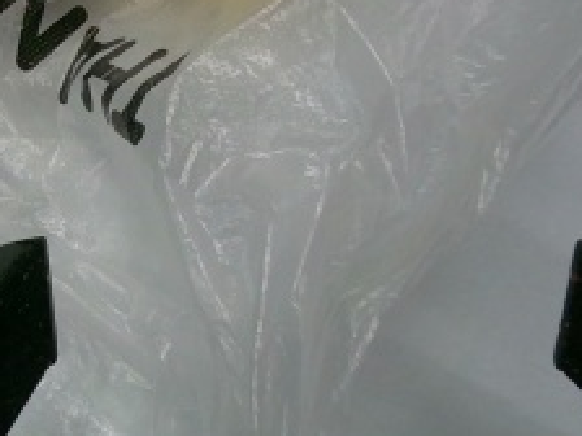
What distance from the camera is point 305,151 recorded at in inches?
6.14

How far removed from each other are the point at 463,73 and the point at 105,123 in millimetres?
107

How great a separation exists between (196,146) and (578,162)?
106 millimetres

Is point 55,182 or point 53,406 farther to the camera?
point 55,182

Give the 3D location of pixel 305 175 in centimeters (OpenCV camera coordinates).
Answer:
(0.4, -1.1, 15.0)

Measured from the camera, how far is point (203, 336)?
12.3 centimetres

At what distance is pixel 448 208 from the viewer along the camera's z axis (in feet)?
0.464

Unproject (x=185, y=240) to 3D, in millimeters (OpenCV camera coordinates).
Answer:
(-27, 6, 140)

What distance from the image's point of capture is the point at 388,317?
0.128m

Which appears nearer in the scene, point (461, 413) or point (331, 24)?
point (461, 413)

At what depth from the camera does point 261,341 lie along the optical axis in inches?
4.74

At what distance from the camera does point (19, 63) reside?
0.175 metres

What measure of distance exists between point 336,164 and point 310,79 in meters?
0.030

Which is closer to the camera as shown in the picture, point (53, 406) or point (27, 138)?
point (53, 406)

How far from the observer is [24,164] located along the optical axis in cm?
16.1

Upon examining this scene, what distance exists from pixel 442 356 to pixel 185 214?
2.81 inches

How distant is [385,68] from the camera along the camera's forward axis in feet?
0.547

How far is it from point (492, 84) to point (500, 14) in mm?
26

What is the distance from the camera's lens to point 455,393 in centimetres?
12.9

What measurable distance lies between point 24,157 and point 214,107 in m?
0.058

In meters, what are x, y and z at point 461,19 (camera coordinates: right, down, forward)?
(0.052, -0.061, 0.175)
